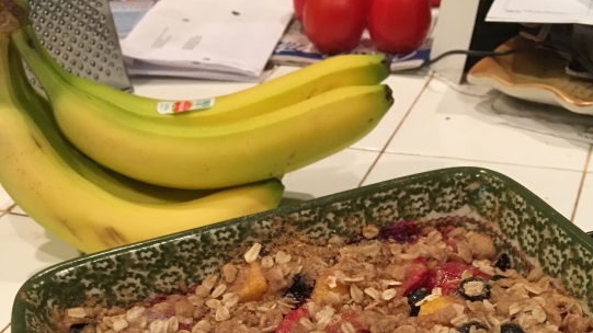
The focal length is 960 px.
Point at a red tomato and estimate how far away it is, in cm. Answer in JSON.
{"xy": [334, 14], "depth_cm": 71.4}
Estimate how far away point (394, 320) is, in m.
0.437
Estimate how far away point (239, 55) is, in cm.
72.5
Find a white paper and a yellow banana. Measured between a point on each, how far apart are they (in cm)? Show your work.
White paper: pixel (212, 30), depth ≈ 75.5 cm
Yellow banana: pixel (215, 141), depth ≈ 49.3 cm
Difference across the image ≈ 13.3 cm
Depth difference = 75.5 − 49.3 = 26.2 cm
Distance = √(difference across the image² + depth difference²) = √(13.3² + 26.2²) = 29.4 cm
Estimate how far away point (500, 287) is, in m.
0.447
